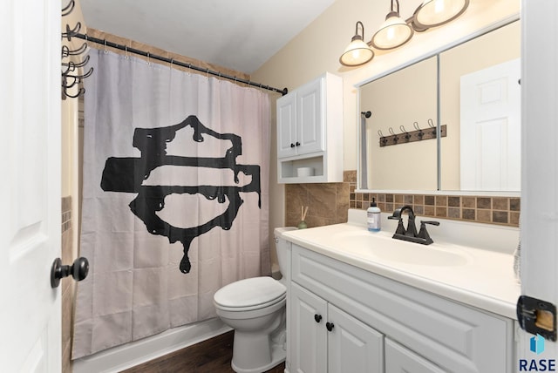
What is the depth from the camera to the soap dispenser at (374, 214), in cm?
128.4
